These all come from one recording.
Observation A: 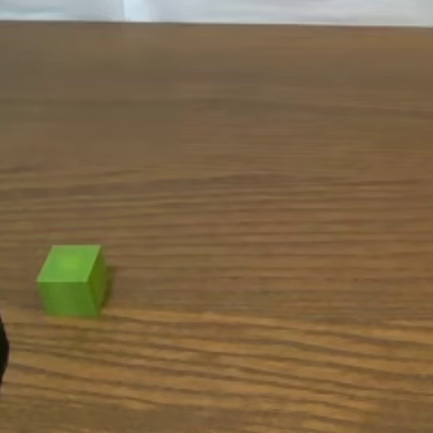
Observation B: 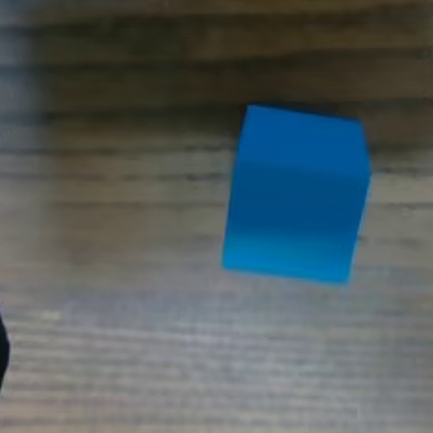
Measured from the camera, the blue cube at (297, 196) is 111 millimeters away.
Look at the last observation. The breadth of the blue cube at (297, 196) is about 25 millimeters.
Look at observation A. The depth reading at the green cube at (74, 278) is 307 millimeters.
